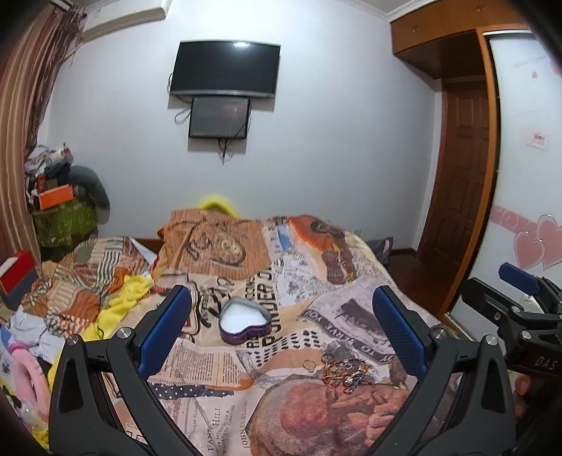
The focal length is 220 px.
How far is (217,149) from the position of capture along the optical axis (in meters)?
1.377

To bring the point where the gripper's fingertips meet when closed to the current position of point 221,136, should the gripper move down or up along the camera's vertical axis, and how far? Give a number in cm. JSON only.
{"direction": "up", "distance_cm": 62.0}

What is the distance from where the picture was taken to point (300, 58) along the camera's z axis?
1251 millimetres

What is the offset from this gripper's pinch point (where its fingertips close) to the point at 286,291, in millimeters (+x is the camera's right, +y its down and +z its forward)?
(11, 122, 369)

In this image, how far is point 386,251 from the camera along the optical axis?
1.621 m

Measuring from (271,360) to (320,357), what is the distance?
7.5 centimetres

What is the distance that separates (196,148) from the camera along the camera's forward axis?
52.75 inches

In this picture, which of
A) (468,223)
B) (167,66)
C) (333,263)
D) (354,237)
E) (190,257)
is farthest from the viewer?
(468,223)

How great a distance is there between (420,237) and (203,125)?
7.526 ft

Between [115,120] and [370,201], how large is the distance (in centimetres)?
219.4

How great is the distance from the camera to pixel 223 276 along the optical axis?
2.047 feet

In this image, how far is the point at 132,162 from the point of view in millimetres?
1244

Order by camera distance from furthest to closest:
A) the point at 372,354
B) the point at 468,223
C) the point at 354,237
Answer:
the point at 468,223
the point at 354,237
the point at 372,354

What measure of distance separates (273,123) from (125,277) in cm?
130.1

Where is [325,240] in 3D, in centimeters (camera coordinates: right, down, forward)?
(16.8, 5.7, 82.8)

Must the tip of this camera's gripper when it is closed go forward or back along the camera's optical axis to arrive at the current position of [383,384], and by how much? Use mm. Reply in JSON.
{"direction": "forward", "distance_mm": 70}

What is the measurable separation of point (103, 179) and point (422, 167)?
286.7 cm

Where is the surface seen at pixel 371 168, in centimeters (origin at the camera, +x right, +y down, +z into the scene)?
(75.4, -48.9, 167.8)

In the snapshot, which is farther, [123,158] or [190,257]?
[123,158]

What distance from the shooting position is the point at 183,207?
1.459m

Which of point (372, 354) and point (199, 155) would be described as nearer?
point (372, 354)

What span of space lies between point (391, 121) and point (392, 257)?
135.4 cm

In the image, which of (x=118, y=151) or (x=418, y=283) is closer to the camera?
(x=118, y=151)

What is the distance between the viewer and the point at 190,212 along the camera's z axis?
2.625 ft

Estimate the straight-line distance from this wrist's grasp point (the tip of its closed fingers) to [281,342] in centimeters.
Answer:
25.6

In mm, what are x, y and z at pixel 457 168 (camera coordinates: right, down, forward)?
(1630, -538, 1456)

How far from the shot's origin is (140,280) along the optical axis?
20.56 inches
